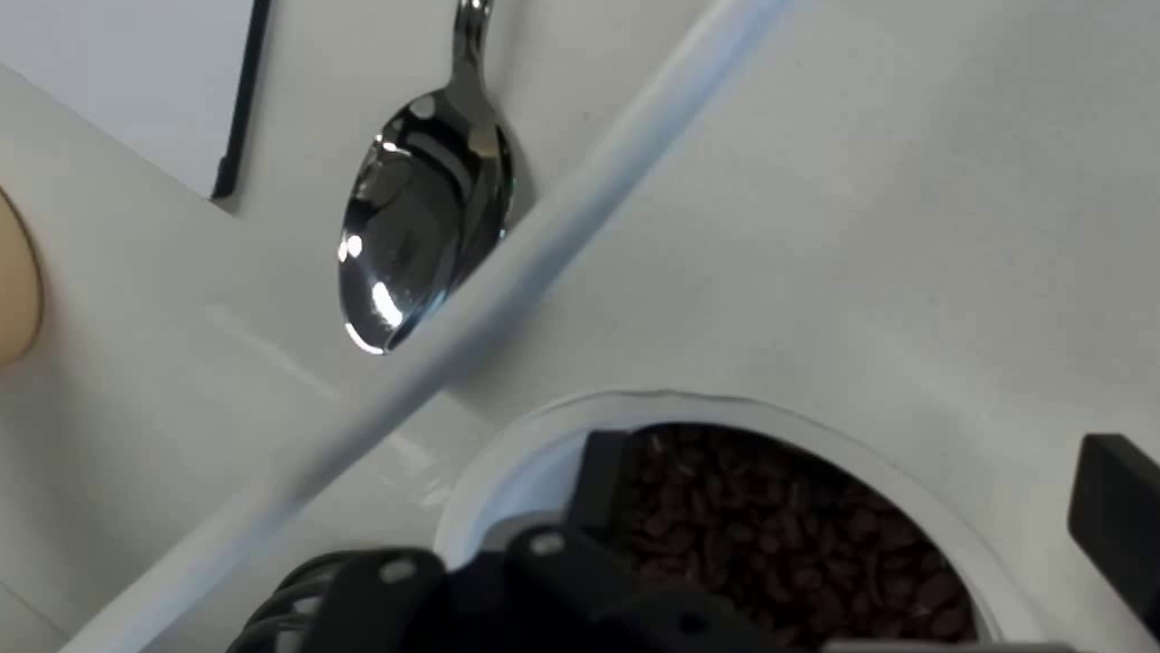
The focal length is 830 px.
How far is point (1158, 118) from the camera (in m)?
0.172
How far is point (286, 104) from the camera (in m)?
0.250
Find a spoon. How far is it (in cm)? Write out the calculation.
Pixel: (424, 209)
Edge pixels: (383, 127), (517, 200)
Span in pixels = sqrt((517 - 383)**2 + (200 - 127)**2) = 153 px
Actual span ~ 4.1 cm
Depth = focal length * actual span / span in pixels = 830 * 4.1 / 153 = 22.2 cm
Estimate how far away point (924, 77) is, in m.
0.186
